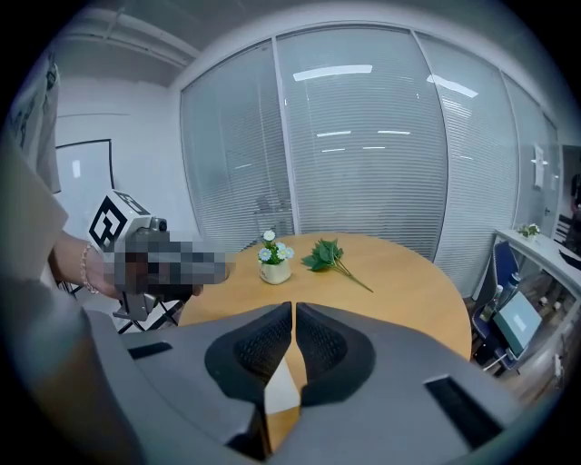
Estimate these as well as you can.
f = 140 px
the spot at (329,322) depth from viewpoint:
0.07 metres
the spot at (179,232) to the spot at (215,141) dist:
0.93 metres
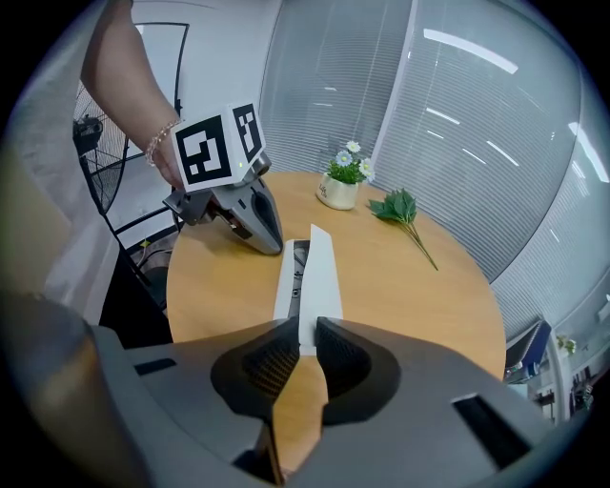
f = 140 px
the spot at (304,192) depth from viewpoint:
0.47 metres
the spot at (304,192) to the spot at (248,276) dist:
0.37 metres
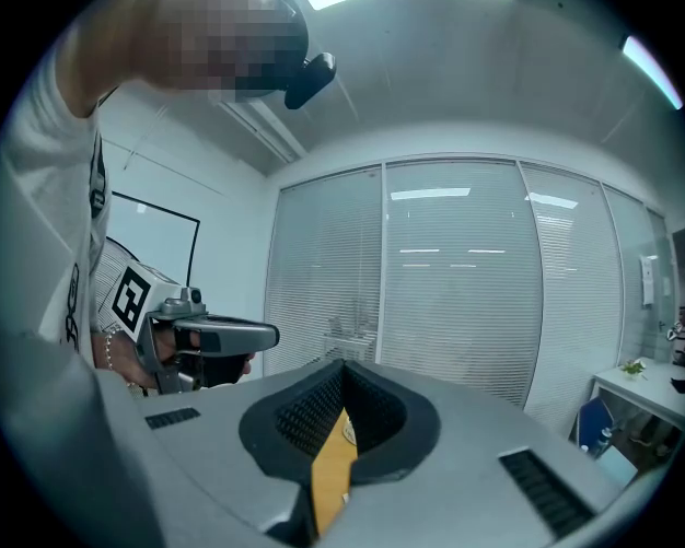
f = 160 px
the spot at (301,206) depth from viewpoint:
1.58 metres
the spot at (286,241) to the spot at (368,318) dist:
1.08 metres
